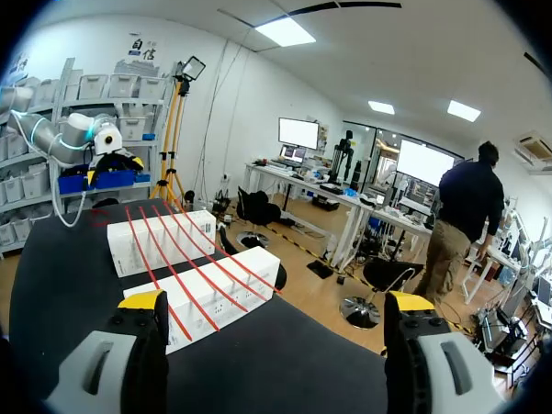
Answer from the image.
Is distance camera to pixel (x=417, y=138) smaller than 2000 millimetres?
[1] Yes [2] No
2
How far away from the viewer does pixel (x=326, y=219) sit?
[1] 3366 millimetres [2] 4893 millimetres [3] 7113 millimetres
1
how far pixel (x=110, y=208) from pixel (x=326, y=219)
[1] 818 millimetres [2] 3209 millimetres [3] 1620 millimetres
2
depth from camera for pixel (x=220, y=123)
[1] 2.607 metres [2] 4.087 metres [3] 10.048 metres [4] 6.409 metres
1
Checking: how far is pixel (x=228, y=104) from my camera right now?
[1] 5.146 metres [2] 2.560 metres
2
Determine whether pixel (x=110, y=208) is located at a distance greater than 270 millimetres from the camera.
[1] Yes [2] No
1
